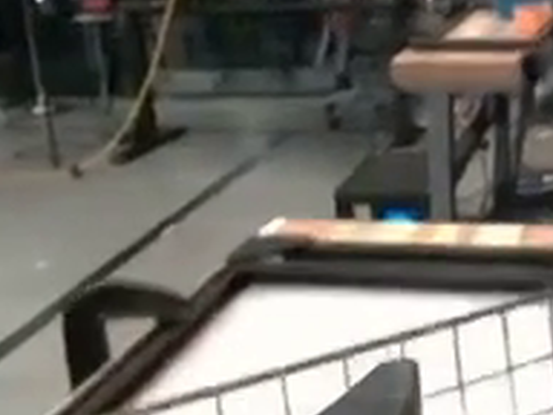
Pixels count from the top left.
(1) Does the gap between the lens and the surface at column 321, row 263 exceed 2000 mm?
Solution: No
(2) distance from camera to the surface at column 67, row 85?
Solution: Close to 496.6 cm.
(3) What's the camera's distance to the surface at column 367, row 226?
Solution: Maybe 95.0 cm.
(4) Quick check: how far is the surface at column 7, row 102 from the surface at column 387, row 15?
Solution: I'd say 227.0 cm.
